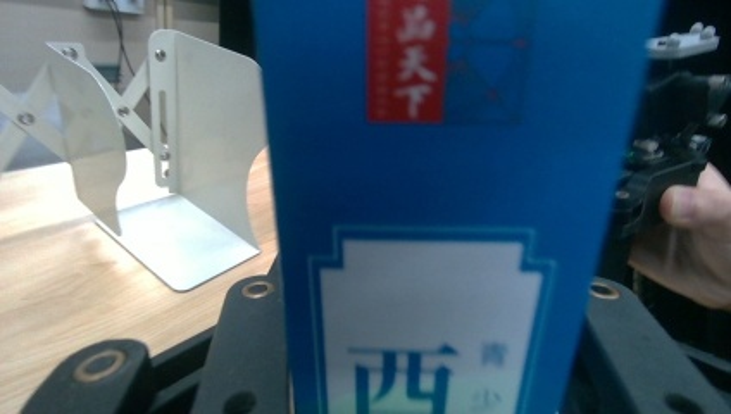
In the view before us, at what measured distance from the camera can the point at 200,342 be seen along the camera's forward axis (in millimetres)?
74

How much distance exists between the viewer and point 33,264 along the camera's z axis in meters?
0.289

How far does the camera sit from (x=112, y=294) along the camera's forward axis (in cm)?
28.3

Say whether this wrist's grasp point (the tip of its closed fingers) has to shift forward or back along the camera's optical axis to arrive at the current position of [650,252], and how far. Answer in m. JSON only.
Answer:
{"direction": "forward", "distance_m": 0.110}

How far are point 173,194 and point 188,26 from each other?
1.408 m

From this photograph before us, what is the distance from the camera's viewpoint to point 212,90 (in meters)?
0.330

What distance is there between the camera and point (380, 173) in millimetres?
43

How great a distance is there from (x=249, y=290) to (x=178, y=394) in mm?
23

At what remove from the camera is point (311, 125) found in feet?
0.136

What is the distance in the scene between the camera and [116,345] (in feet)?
0.208

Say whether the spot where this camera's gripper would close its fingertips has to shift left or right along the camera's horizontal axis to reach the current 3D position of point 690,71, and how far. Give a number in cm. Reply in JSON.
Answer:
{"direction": "right", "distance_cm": 15.1}

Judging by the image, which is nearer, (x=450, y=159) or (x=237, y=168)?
(x=450, y=159)

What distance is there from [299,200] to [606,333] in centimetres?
5.8

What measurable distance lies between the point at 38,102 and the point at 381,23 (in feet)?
1.178

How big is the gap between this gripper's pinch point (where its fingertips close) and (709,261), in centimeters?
20.1

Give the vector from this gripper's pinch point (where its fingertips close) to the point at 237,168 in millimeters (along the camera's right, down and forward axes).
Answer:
(-129, -43, 231)

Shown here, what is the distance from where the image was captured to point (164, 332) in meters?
0.267

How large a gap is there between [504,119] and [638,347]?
49 mm

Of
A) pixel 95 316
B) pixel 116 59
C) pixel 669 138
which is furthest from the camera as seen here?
pixel 116 59

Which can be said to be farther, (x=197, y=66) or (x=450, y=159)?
(x=197, y=66)

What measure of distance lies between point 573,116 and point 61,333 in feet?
1.055

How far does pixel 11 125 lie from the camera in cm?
27.9

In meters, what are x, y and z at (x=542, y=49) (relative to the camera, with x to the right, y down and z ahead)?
(0.018, -0.016, 0.038)

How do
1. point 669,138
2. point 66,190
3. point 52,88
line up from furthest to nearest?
point 66,190, point 52,88, point 669,138

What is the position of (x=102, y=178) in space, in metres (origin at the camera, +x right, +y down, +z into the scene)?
(-0.206, -0.022, 0.290)

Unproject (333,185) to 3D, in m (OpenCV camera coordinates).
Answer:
(-0.004, -0.003, 0.044)

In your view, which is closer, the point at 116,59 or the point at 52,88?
the point at 52,88
